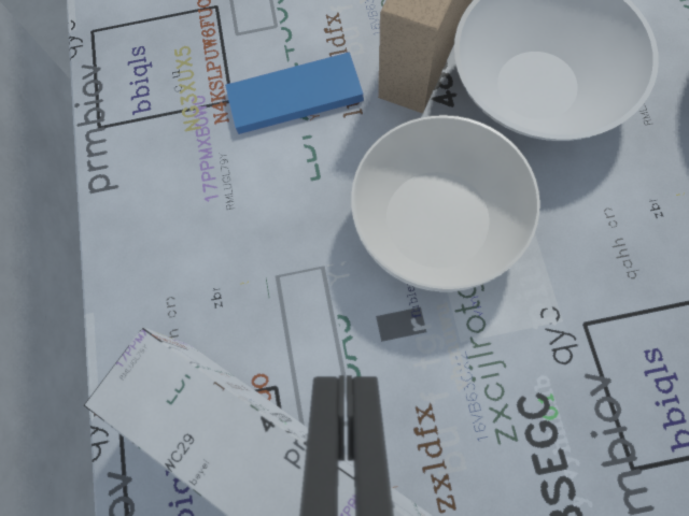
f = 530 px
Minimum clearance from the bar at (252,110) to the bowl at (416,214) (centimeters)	4.9
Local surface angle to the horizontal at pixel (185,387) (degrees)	0
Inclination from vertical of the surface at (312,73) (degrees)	90
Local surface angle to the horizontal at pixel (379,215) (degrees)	37
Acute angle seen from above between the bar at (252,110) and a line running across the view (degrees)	15
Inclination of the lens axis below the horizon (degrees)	73
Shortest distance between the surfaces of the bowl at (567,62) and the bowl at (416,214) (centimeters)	0.6
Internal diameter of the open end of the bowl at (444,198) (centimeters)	9.5
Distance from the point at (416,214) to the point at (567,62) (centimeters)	14.1
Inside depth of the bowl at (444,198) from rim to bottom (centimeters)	3.1
